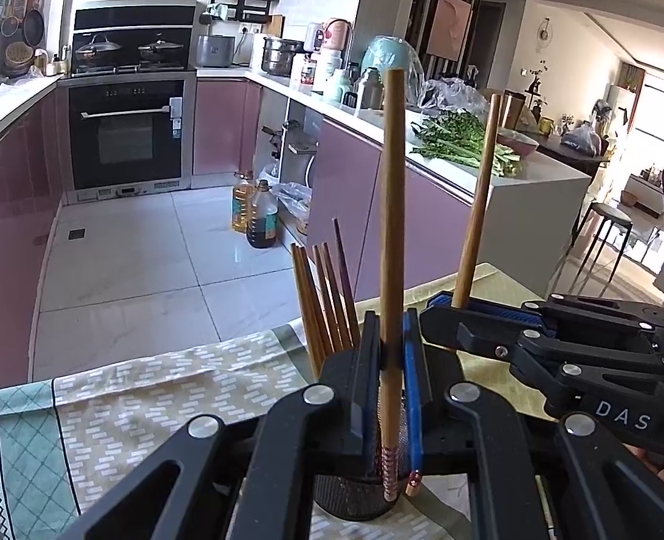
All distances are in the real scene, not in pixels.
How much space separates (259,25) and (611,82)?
21.177ft

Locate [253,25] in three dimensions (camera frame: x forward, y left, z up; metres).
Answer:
(2.335, 0.664, 1.791)

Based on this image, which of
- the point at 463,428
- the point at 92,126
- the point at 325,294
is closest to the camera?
the point at 463,428

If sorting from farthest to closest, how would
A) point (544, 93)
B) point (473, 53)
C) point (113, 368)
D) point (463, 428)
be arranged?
1. point (544, 93)
2. point (473, 53)
3. point (113, 368)
4. point (463, 428)

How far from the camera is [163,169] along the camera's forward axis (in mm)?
2200

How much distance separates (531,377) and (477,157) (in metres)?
0.858

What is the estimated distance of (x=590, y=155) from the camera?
6.419 ft

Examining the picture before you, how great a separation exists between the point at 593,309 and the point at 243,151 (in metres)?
2.479

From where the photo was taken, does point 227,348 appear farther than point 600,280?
No

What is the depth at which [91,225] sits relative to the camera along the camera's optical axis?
183.6 centimetres

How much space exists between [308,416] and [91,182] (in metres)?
2.507

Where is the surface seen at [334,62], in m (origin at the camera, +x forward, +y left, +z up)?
(1.644, 0.014, 1.009)

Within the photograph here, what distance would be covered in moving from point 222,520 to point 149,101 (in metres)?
2.373

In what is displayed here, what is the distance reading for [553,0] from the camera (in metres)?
2.992

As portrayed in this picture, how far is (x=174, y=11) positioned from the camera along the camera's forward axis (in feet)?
6.315

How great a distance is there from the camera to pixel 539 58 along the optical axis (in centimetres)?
381.2

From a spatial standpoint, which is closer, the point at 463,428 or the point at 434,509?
the point at 463,428

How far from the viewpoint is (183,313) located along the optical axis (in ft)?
4.835

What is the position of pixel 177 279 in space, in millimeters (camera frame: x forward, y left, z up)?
(1631, 719, -58)

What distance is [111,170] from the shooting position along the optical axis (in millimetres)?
2012

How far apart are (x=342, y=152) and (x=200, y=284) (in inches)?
34.31

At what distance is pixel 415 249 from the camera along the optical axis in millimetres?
1044

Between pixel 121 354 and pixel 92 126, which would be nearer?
pixel 121 354
